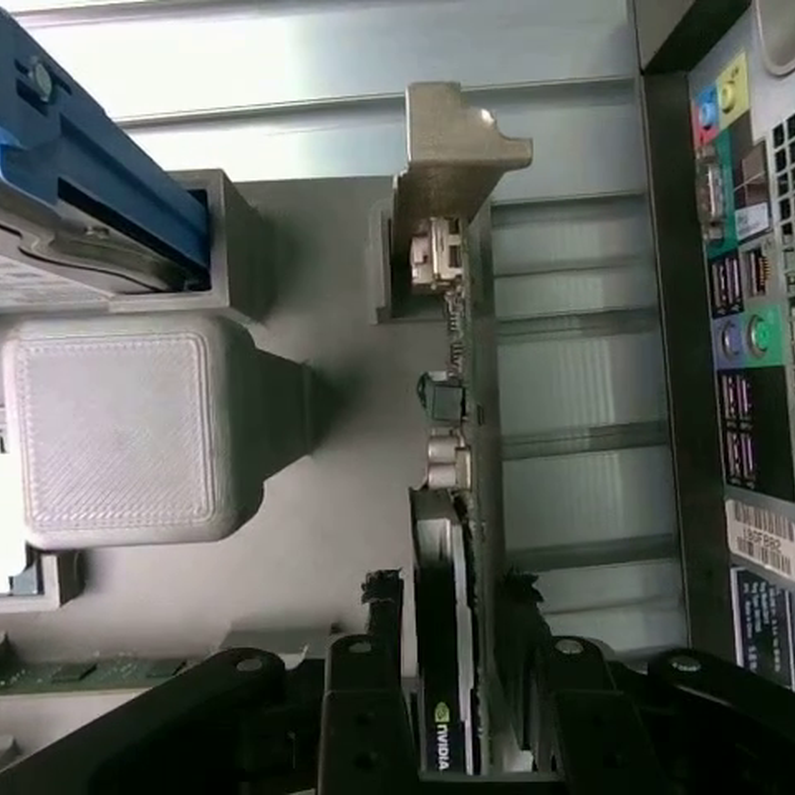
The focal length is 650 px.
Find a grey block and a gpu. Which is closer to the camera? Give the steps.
Grey block: at (118, 431), depth ≈ 7.9 cm
Gpu: at (451, 481), depth ≈ 15.0 cm
Compare the depths: 7.9 < 15.0
Closer: grey block
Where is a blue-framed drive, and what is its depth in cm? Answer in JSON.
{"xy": [37, 149], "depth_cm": 9.4}
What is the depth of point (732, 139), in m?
0.186
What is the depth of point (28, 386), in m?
0.079
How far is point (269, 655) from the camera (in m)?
0.103
